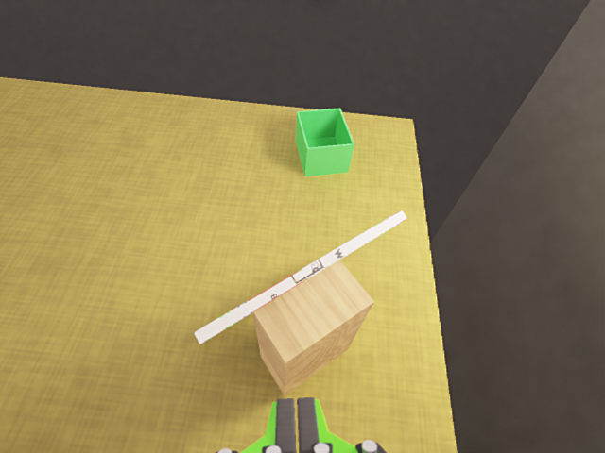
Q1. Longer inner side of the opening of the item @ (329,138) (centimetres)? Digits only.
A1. 7

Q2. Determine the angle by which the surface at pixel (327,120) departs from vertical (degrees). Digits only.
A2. 0

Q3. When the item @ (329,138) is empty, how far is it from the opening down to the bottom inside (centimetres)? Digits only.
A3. 5

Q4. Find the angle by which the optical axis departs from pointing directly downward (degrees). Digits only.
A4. 35

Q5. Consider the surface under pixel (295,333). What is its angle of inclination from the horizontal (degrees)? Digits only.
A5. 0

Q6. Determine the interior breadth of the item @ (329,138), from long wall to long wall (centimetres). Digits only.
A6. 6

